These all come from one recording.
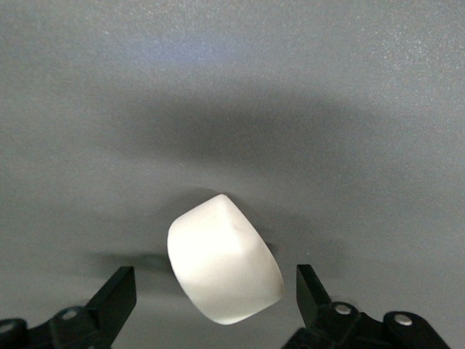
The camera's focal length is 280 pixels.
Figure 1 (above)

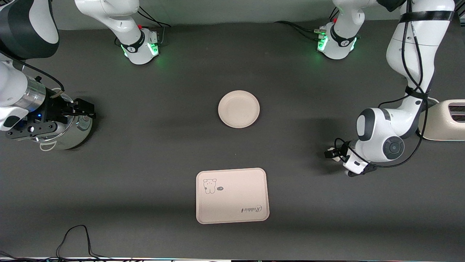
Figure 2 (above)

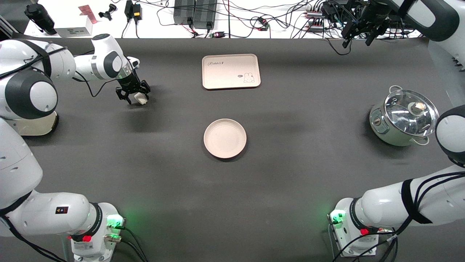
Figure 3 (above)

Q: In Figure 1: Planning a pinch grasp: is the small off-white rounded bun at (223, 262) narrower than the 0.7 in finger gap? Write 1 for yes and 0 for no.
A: 0
